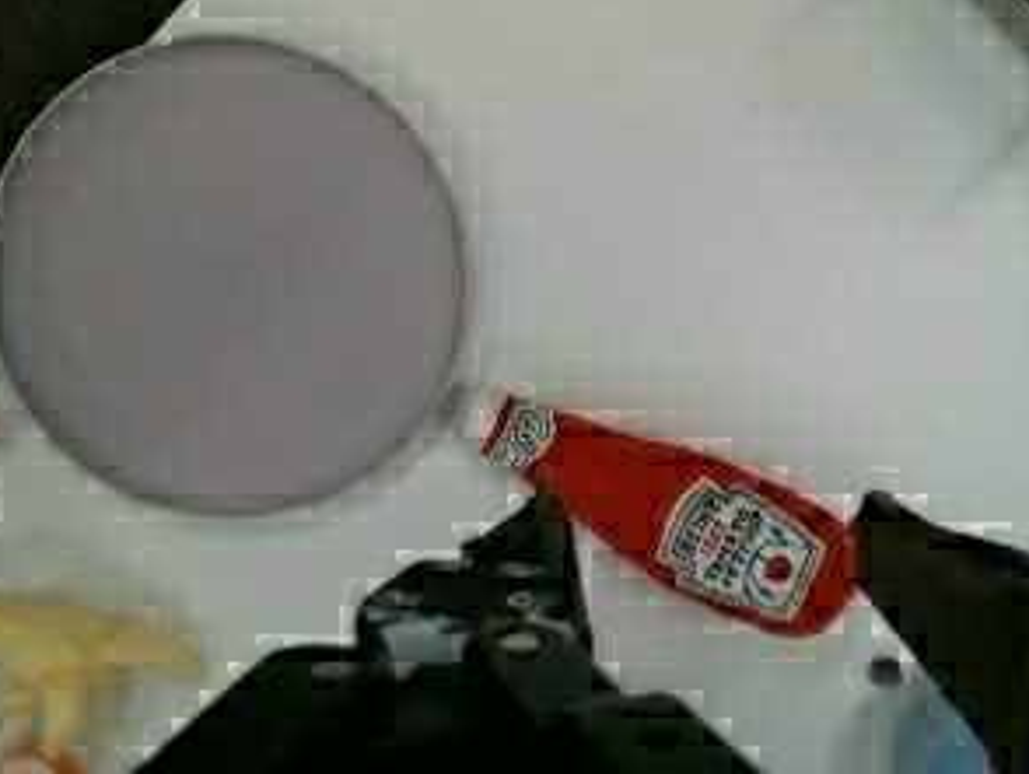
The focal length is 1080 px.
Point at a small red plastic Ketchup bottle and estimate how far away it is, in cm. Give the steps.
Pixel: (726, 537)
Edges: (467, 407), (849, 598)
Size in the image = √((849 - 467)² + (598 - 407)²) = 427 px
True size ≈ 21.2 cm
Distance from the camera = focal length · true size / size in the image = 1080 · 21.2 / 427 = 53.6 cm
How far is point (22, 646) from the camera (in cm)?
54.9
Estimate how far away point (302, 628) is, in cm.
57.0
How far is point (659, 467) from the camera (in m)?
0.541
